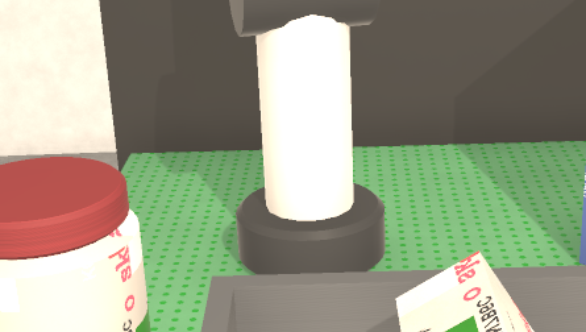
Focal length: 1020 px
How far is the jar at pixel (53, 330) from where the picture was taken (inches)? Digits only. 14.8
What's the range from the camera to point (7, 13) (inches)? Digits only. 104.1
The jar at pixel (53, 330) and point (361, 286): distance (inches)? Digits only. 5.2
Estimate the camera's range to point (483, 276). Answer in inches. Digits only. 15.0
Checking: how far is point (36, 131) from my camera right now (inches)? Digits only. 108.6
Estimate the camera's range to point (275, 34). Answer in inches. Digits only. 22.1
